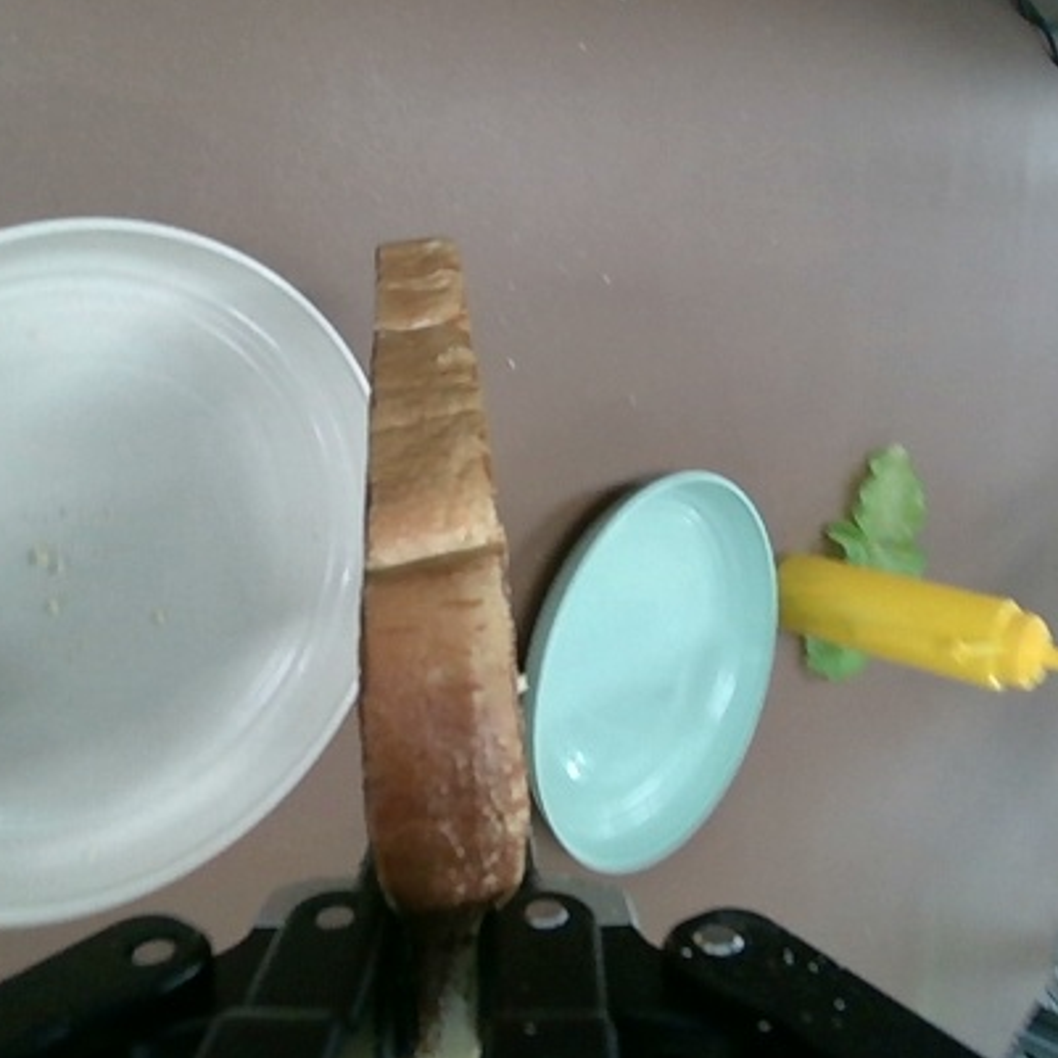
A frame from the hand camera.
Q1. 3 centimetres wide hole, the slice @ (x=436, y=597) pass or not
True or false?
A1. true

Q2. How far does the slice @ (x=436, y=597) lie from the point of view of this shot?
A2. approx. 0.122 metres

